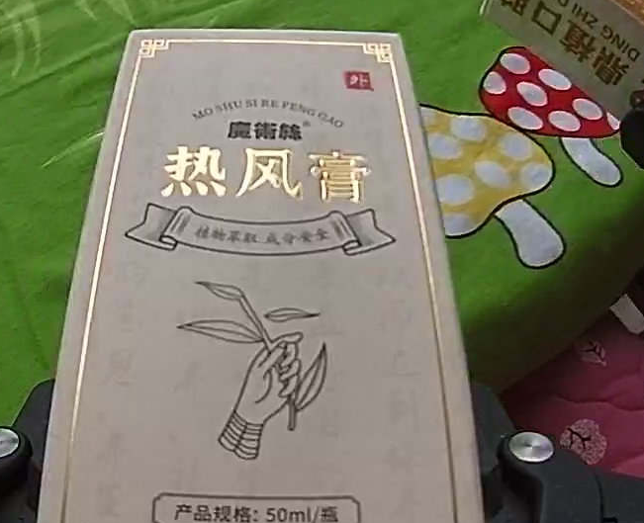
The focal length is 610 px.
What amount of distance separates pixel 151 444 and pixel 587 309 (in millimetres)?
185

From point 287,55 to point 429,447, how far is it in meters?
0.067

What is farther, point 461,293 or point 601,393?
point 601,393

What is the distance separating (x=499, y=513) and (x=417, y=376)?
0.023 metres

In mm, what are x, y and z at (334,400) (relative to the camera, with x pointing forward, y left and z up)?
(74, -2, -17)

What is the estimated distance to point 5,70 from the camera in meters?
0.214

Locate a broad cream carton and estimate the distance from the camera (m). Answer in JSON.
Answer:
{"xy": [262, 305], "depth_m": 0.078}

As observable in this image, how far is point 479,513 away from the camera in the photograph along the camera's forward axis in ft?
0.226

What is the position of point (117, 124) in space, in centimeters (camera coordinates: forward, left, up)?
(8.9, 3.2, 2.1)

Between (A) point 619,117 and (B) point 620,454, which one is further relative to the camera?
(B) point 620,454

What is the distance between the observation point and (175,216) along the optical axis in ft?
0.270

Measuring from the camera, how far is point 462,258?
19.1cm

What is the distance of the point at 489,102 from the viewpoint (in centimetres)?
22.3

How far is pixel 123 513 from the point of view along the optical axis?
65 mm

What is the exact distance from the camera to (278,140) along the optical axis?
9.0 centimetres

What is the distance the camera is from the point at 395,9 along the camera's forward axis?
245 mm

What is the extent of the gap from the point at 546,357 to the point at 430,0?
0.159 metres

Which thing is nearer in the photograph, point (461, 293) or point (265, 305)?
point (265, 305)
